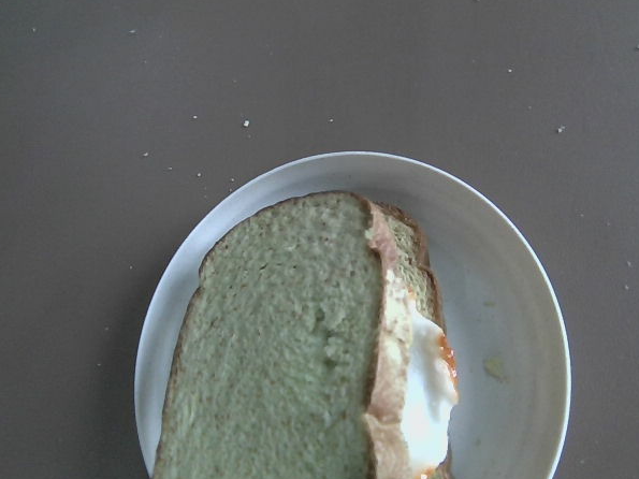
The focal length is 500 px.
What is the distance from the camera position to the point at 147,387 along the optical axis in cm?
25.3

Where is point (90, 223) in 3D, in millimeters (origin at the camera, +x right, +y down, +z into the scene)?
(-152, -10, 332)

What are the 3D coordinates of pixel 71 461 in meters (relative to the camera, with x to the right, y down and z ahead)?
(-0.140, 0.125, 0.281)

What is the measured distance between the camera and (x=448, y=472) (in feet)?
0.68

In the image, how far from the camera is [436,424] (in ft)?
0.58

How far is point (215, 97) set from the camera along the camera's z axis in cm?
33.2

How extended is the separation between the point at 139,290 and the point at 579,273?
241 millimetres

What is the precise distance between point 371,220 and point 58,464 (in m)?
0.24

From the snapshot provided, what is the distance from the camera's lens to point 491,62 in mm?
274

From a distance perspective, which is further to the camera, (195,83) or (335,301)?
(195,83)

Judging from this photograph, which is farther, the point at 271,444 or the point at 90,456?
the point at 90,456

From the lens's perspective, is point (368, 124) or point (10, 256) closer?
point (368, 124)

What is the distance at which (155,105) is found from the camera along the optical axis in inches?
13.68

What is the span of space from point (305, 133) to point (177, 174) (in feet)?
0.29

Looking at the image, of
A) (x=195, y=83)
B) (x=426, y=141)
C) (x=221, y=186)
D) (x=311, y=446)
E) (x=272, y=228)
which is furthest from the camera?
(x=195, y=83)

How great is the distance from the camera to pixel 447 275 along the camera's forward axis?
0.24m

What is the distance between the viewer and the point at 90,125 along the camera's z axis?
1.191 feet

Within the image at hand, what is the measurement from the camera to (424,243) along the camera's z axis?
236mm

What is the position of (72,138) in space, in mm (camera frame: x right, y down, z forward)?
(-180, -74, 365)

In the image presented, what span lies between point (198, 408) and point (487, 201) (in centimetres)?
15.2

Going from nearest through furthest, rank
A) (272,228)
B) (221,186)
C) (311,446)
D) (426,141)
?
1. (311,446)
2. (272,228)
3. (426,141)
4. (221,186)

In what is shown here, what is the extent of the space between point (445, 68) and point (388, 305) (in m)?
0.18

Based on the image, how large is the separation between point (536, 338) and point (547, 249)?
4.7 cm
